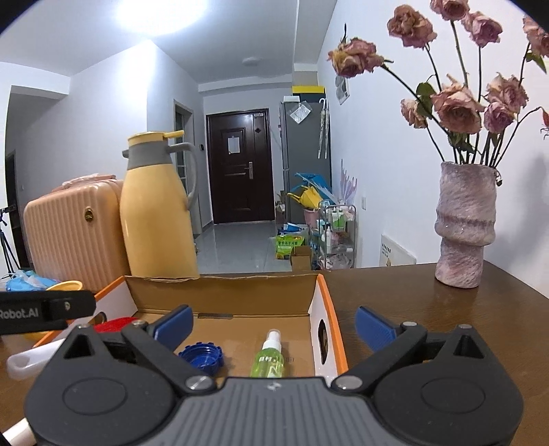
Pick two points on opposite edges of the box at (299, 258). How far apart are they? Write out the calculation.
Real size ≈ 17.9 cm
Edge pixels: (289, 259), (311, 258)
Apparent size = sqrt((311 - 289)^2 + (259 - 258)^2) = 22 px
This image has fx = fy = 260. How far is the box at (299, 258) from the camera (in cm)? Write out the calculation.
Distance from the camera = focal length * real size / apparent size = 260 * 17.9 / 22 = 211.5 cm
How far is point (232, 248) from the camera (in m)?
3.375
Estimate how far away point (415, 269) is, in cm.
52.2
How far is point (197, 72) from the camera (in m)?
3.315
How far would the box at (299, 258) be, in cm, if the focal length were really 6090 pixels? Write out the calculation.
Distance from the camera = focal length * real size / apparent size = 6090 * 17.9 / 22 = 4955.0 cm
